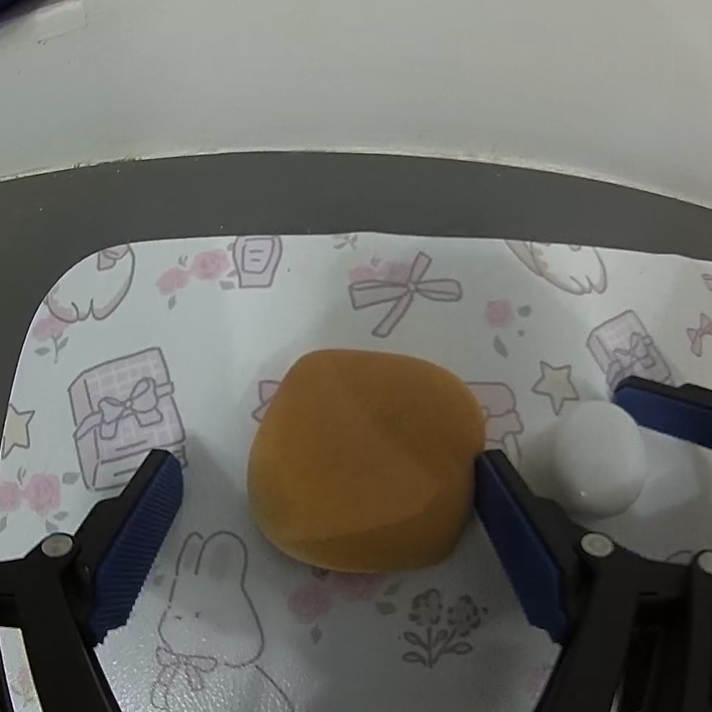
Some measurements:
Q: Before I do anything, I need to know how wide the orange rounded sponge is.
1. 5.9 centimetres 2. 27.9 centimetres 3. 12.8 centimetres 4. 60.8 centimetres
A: 1. 5.9 centimetres
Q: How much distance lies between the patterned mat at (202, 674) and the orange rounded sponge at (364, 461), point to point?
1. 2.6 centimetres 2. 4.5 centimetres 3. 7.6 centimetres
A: 3. 7.6 centimetres
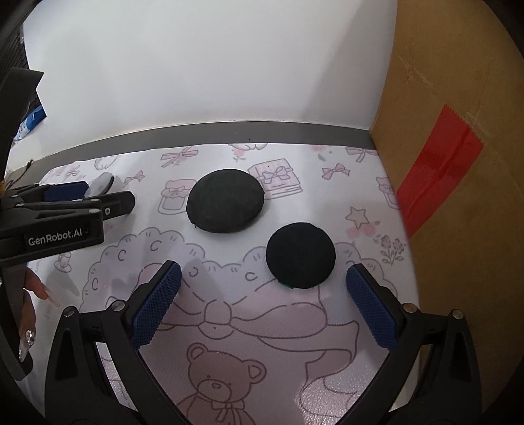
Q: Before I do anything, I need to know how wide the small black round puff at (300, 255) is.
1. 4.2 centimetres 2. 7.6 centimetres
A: 1. 4.2 centimetres
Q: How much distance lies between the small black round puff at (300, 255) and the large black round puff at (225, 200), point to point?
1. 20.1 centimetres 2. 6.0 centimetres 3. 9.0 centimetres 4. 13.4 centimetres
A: 2. 6.0 centimetres
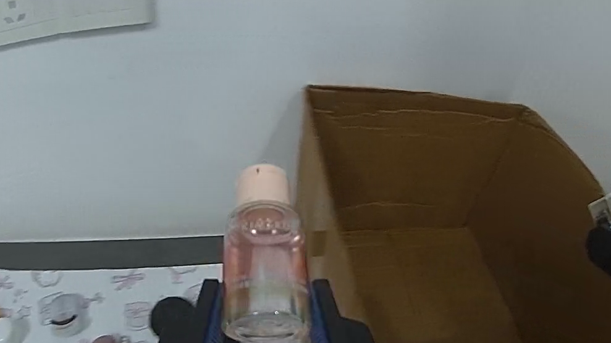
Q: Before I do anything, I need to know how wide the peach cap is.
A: 2.0 centimetres.
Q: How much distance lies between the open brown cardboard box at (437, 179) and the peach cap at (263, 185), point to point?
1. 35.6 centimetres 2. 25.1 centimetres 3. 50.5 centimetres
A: 1. 35.6 centimetres
